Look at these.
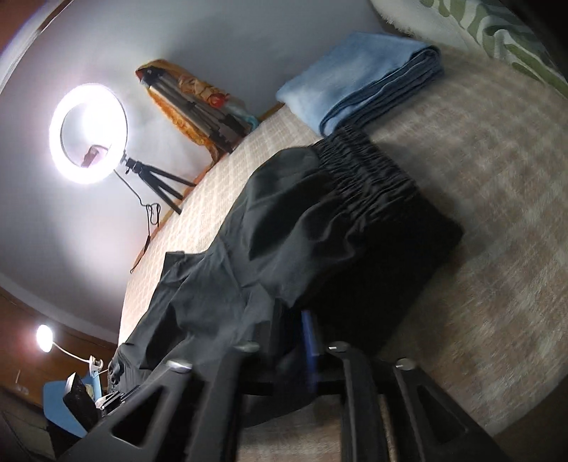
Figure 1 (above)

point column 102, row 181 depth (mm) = 484
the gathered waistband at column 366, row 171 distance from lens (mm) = 140
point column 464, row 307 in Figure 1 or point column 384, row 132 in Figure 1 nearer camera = point column 464, row 307 in Figure 1
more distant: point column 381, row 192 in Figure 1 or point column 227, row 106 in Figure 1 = point column 227, row 106 in Figure 1
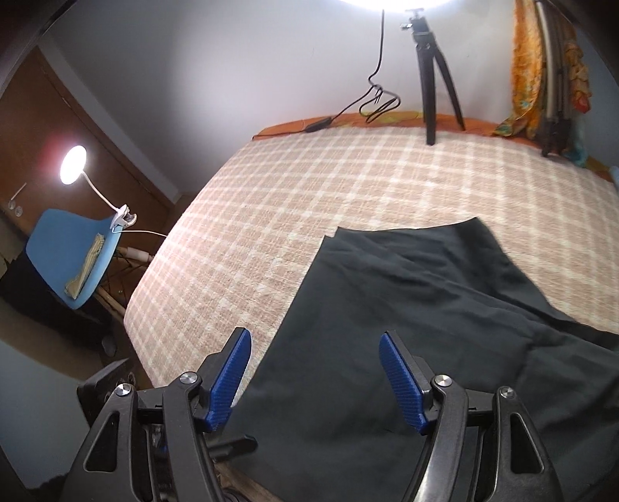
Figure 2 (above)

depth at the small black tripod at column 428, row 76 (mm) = 247
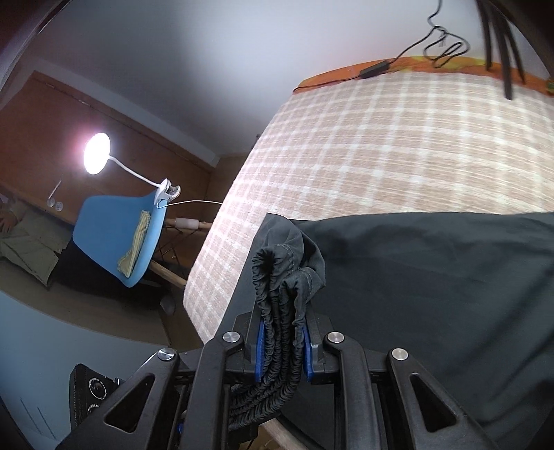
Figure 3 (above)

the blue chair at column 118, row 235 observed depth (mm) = 816
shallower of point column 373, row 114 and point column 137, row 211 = point column 373, row 114
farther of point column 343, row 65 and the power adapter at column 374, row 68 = point column 343, row 65
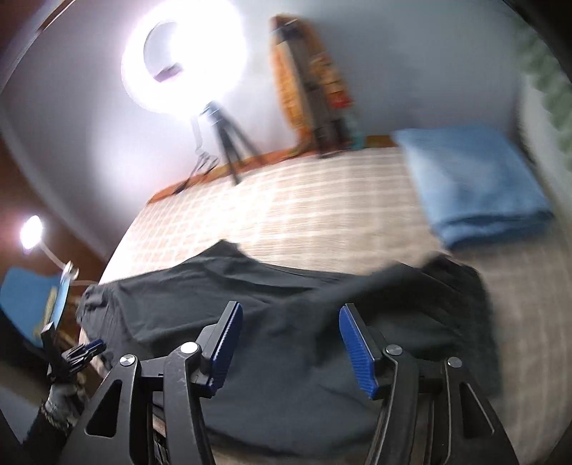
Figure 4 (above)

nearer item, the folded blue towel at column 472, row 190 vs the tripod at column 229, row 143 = folded blue towel
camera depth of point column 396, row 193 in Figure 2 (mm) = 285
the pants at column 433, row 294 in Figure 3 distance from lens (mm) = 133
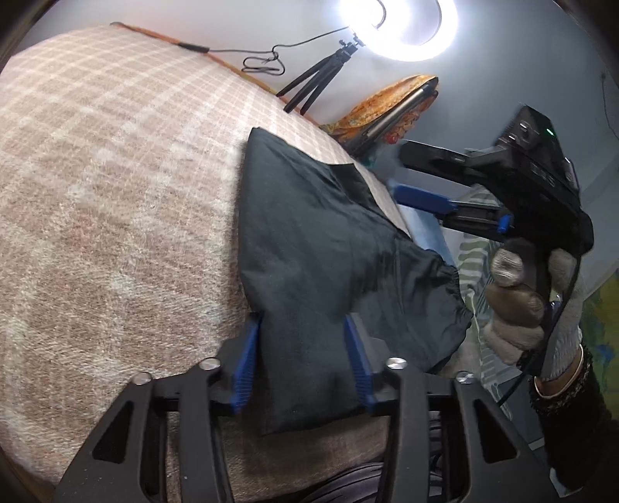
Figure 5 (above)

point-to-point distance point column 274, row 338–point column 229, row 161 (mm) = 166
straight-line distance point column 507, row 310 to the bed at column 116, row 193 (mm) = 290
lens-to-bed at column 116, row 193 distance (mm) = 111
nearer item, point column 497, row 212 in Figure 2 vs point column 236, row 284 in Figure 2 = point column 497, row 212 in Figure 2
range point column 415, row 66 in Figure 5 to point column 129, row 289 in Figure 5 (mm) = 697
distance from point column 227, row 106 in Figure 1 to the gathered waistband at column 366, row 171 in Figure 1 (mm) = 428
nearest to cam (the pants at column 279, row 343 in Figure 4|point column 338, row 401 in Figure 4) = point column 338, row 401 in Figure 4
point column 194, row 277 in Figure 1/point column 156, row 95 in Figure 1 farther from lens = point column 156, row 95 in Figure 1
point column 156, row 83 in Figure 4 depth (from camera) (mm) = 376
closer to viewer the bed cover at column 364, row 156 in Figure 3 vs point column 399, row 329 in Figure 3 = point column 399, row 329 in Figure 3
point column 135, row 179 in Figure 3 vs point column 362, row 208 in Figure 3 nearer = point column 362, row 208 in Figure 3
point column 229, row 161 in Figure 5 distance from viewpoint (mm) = 205
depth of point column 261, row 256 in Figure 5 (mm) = 159
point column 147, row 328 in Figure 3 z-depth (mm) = 1174
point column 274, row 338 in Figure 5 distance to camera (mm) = 130
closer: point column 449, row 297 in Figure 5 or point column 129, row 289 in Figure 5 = point column 129, row 289 in Figure 5
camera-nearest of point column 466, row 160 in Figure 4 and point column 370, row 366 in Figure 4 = point column 370, row 366 in Figure 4
